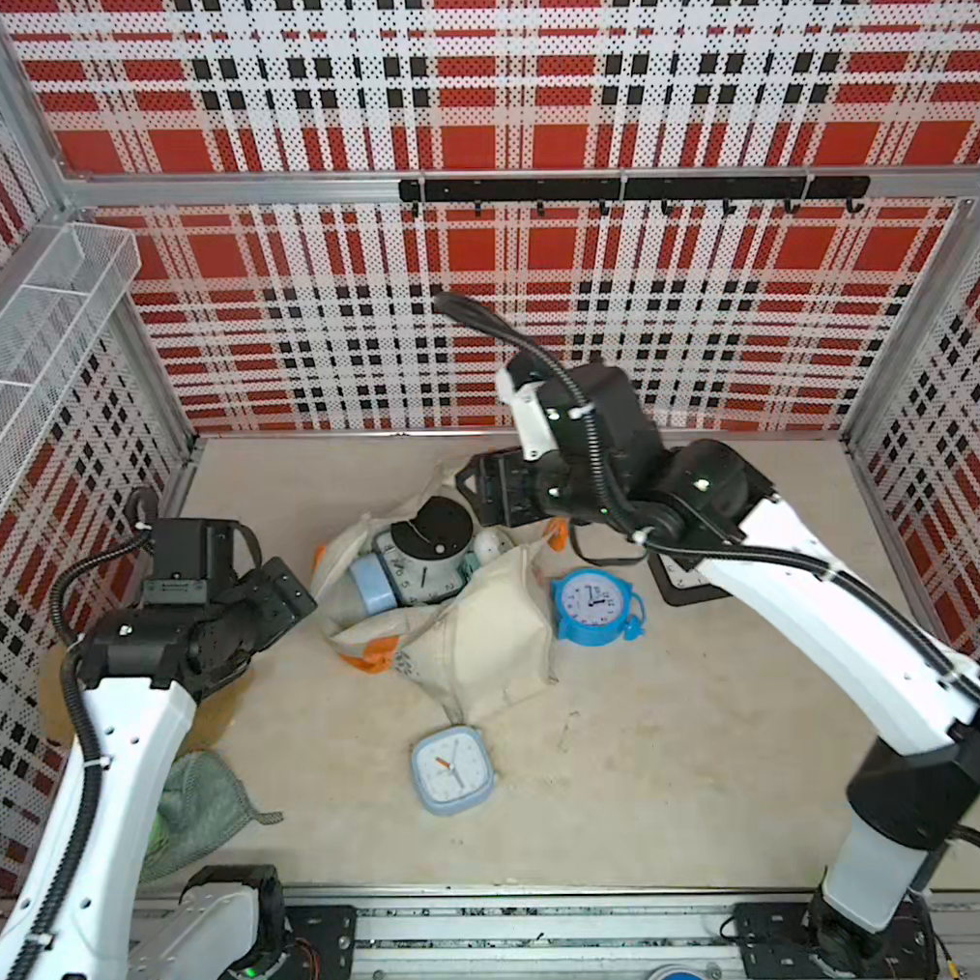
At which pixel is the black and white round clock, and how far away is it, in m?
(435, 534), 0.923 m
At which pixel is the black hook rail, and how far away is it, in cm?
(665, 189), 88.6 cm
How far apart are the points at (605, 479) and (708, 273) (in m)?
0.680
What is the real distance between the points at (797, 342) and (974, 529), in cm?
37.9
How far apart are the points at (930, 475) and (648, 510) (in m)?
0.808
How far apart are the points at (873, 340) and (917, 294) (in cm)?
10.0
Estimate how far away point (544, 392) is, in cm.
52.3
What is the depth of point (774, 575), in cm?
45.6
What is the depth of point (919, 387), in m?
1.096
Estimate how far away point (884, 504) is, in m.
1.184
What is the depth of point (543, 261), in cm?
102.9
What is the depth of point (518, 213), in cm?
96.4
